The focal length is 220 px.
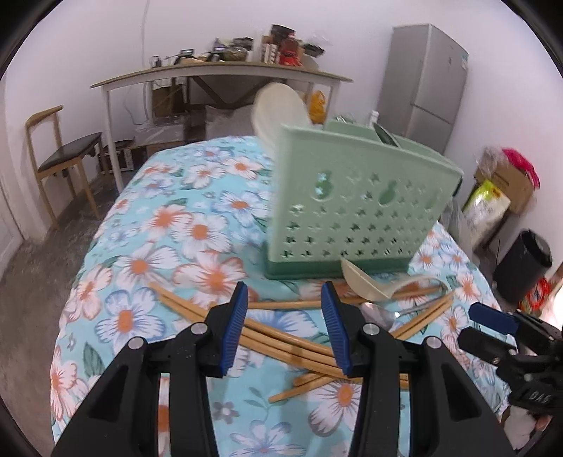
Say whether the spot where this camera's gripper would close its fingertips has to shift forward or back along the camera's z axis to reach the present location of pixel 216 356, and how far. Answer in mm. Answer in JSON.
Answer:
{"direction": "back", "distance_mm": 65}

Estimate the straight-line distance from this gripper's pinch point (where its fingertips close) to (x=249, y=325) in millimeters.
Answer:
49

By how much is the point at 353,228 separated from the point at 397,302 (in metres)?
0.10

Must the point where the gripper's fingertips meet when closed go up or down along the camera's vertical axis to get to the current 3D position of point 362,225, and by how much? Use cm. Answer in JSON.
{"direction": "up", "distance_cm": 4.5}

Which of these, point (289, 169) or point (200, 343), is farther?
point (289, 169)

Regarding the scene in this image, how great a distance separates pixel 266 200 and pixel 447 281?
27.5cm

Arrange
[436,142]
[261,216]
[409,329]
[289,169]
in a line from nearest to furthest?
[289,169] < [409,329] < [261,216] < [436,142]

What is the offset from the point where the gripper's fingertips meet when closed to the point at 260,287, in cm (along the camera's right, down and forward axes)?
(-1.8, 0.9, 5.5)

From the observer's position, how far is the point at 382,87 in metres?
1.68

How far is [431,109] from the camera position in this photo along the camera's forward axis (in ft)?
4.37

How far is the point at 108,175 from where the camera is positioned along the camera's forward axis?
1.12 meters

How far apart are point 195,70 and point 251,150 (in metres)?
0.65

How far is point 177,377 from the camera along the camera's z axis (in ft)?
0.17

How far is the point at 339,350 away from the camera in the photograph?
0.248 feet

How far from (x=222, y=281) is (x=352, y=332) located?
0.425 feet

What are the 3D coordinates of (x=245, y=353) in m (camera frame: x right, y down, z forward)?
(-0.026, 0.085, 0.141)

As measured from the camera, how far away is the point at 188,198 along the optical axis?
26.0 centimetres

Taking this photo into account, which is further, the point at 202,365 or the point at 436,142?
the point at 436,142

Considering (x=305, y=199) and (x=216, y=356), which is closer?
(x=216, y=356)

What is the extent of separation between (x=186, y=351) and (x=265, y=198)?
0.799ft

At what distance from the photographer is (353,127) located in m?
0.18

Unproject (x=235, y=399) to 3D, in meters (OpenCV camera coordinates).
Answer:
(-0.031, 0.111, 0.115)

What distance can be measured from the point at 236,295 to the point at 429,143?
223.7 centimetres

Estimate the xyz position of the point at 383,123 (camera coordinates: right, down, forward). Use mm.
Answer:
(1024, -1143, 1785)

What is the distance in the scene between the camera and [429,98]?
1.26m

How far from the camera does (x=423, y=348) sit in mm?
61

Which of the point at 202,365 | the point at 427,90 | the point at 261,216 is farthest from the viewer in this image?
the point at 427,90
